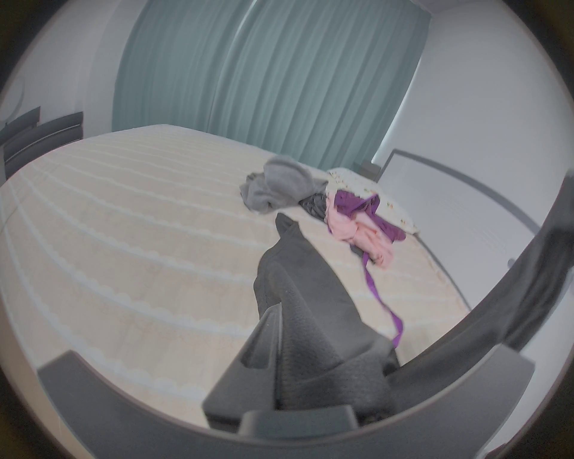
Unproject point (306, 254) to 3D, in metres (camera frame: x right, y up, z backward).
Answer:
(0.037, -0.046, -0.284)

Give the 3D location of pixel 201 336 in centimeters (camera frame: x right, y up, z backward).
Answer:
(-9.5, -12.0, -13.9)

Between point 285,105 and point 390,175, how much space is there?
3.616 ft

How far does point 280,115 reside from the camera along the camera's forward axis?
4.059 ft

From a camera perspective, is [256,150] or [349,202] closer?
[349,202]

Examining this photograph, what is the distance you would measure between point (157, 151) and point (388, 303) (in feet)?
2.895

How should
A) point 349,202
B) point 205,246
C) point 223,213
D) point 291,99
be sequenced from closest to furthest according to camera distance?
point 205,246
point 223,213
point 349,202
point 291,99

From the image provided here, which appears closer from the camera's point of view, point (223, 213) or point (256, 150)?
point (223, 213)

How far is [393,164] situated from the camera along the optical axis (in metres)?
1.050

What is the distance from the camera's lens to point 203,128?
129.3 centimetres

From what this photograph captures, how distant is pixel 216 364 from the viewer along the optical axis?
122mm

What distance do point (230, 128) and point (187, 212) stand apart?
1448mm

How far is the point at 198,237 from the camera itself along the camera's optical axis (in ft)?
0.803

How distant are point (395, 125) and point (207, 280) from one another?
6.045 feet

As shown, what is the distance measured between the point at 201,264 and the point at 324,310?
0.625ft

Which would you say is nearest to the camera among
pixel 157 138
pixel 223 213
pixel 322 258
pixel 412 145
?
pixel 322 258

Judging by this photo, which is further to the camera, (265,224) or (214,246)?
(265,224)

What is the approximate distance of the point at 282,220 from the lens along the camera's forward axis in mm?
368

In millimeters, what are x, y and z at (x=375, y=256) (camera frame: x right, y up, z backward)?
(231, -72, -368)

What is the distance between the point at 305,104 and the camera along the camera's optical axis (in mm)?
1172

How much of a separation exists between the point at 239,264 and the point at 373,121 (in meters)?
1.774

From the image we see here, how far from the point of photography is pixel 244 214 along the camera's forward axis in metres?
0.346

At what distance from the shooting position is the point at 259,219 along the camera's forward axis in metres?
0.354
